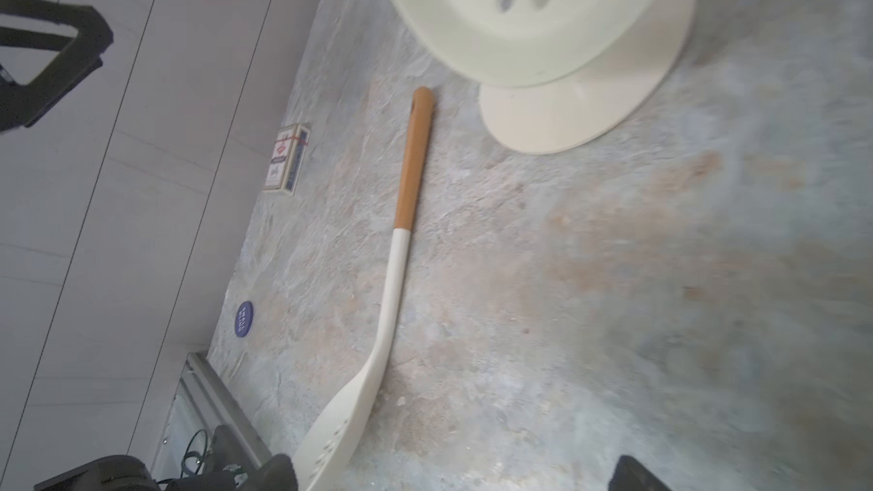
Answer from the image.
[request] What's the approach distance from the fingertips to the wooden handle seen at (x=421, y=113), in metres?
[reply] Looks like 0.262 m.
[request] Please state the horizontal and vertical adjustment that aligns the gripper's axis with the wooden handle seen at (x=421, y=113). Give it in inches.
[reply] It's 1.1 in left and 3.3 in up in the gripper's frame.
